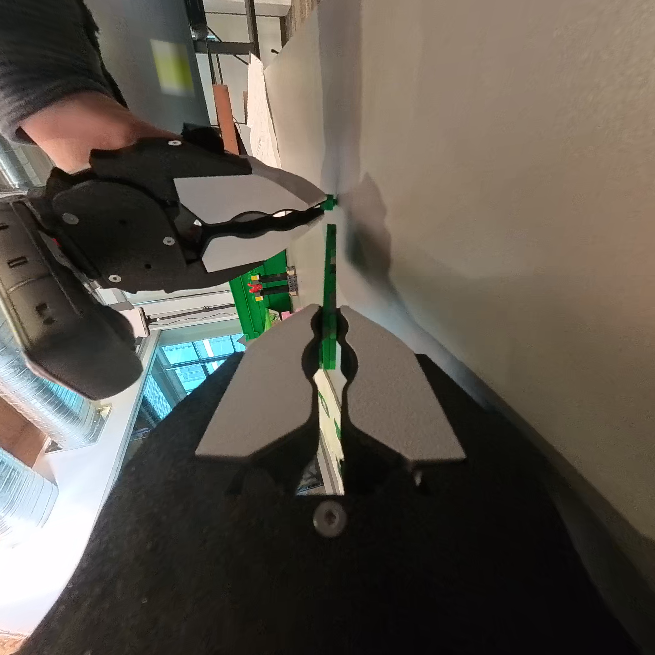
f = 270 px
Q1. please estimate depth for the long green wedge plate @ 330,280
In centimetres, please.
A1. The depth is 14.3 centimetres.

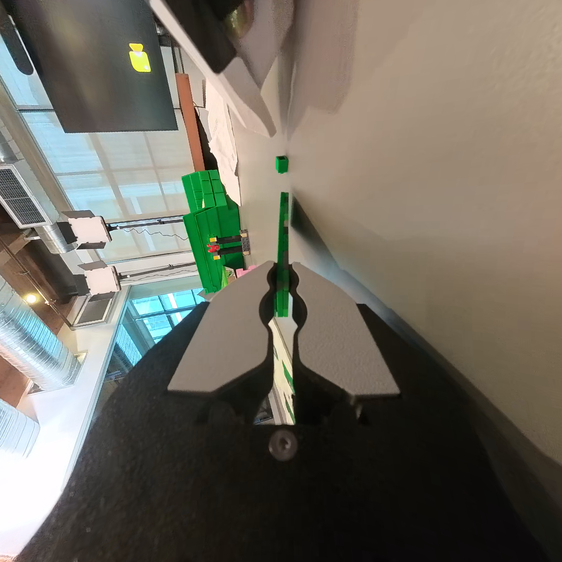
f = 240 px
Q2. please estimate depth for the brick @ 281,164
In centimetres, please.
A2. The depth is 18.1 centimetres.

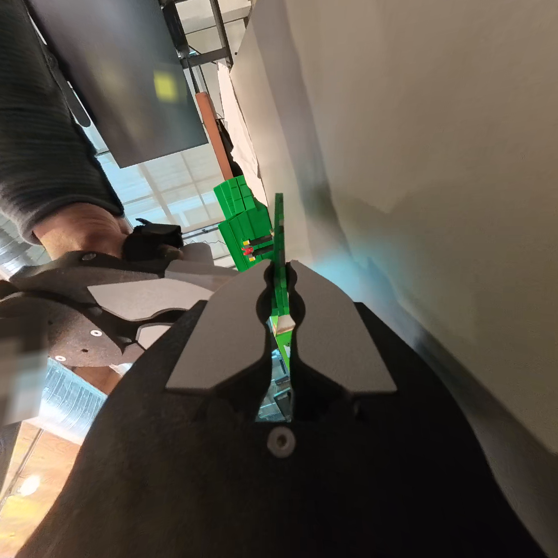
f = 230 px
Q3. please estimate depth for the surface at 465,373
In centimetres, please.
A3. The depth is 6.5 centimetres.

